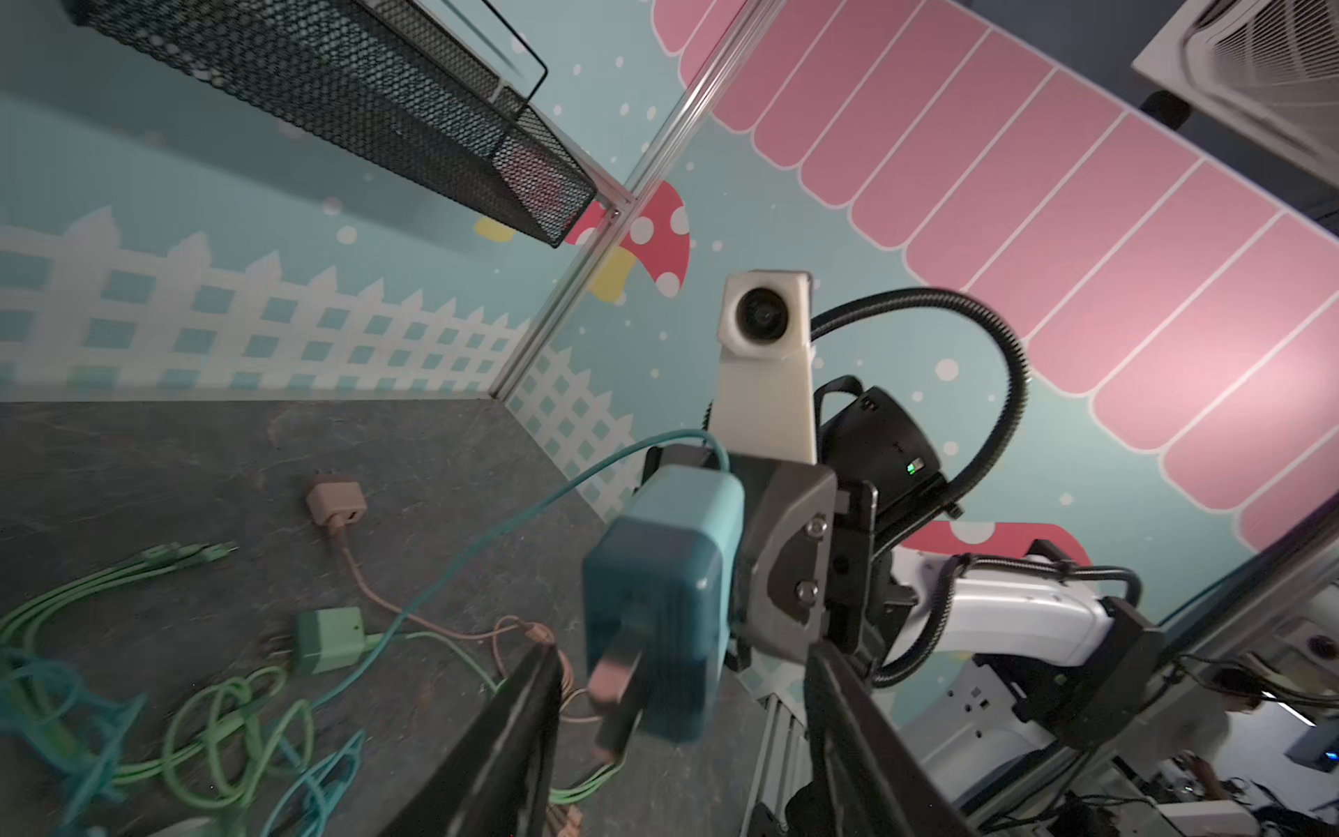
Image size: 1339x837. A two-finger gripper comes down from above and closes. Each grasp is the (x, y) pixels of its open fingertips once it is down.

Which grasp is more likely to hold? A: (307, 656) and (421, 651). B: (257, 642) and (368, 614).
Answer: B

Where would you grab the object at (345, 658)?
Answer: [[331, 601], [356, 691]]

